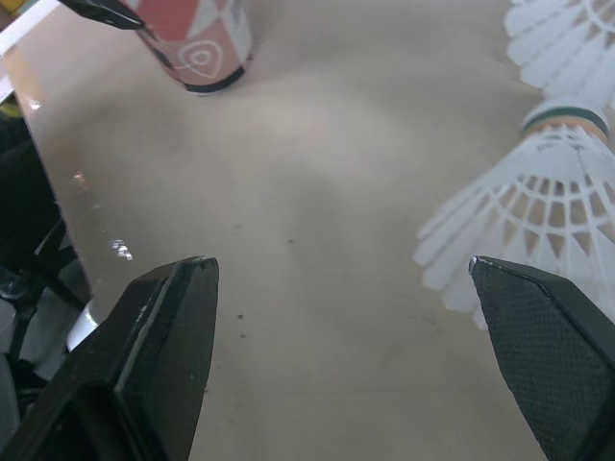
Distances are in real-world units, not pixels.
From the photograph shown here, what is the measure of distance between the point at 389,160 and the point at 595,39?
0.09m

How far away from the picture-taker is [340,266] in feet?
0.47

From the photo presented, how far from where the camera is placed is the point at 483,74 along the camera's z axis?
16.4cm

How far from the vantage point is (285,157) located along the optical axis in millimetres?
180

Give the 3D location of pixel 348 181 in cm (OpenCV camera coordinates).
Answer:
(1.7, -2.2, 16.2)

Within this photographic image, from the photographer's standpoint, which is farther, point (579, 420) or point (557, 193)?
point (557, 193)

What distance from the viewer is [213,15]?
0.632 feet

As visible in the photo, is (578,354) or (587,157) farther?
(587,157)

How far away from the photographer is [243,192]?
178 millimetres

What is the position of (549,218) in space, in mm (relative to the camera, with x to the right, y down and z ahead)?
(79, -5, 123)

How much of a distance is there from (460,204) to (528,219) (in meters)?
0.02

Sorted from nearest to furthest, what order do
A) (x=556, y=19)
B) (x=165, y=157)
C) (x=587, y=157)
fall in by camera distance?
(x=587, y=157)
(x=556, y=19)
(x=165, y=157)

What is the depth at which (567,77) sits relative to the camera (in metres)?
0.14

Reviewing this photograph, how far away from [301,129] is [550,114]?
0.343 ft

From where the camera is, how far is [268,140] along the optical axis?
189 mm

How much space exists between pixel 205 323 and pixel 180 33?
166 mm

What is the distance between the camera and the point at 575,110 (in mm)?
129

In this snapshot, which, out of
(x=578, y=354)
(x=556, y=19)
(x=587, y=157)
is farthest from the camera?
(x=556, y=19)

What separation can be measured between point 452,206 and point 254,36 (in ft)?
0.57

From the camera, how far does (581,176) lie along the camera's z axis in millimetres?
121

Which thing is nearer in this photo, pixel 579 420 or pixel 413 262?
pixel 579 420

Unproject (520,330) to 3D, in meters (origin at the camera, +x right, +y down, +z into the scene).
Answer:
(0.045, 0.021, 0.079)

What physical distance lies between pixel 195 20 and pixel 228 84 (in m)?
0.04
